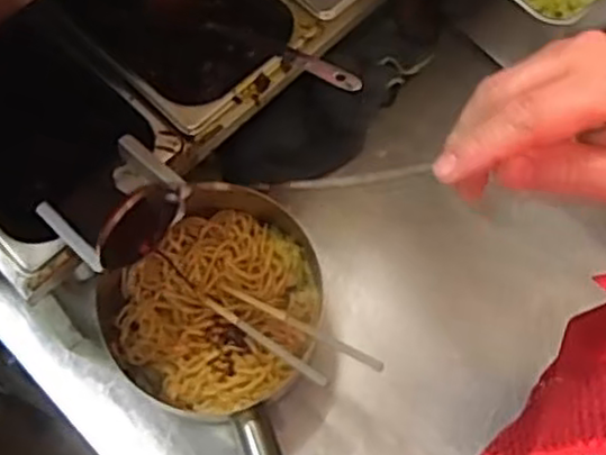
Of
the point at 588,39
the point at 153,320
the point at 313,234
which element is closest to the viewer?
the point at 588,39

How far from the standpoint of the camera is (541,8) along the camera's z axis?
82.9 cm

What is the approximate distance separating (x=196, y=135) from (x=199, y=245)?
12.6 centimetres

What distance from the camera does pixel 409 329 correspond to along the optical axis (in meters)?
0.787

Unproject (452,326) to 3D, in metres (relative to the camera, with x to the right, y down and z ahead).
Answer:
(0.144, 0.093, 0.792)

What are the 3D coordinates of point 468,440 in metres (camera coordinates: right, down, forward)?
(0.146, 0.186, 0.739)

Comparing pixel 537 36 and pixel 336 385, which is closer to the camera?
pixel 336 385

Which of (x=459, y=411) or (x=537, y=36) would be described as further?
(x=537, y=36)

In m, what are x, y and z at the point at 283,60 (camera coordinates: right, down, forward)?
(-0.018, -0.157, 0.716)

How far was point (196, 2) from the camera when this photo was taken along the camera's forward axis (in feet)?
2.623

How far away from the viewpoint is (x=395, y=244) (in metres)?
0.814

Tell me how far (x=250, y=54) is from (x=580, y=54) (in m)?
0.439

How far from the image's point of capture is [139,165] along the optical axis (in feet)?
2.162

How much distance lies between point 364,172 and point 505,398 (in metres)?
0.260

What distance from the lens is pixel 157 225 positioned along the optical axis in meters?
0.482

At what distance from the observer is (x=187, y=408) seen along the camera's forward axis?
2.322ft

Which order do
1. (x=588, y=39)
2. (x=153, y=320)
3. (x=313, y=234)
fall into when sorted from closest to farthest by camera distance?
1. (x=588, y=39)
2. (x=153, y=320)
3. (x=313, y=234)

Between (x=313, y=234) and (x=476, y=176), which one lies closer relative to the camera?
(x=476, y=176)

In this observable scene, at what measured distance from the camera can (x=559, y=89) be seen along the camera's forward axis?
1.225 feet

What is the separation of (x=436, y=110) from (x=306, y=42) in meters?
0.201

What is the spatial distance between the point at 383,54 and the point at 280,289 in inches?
12.20

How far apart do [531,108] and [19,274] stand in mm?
444

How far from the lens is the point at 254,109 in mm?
709
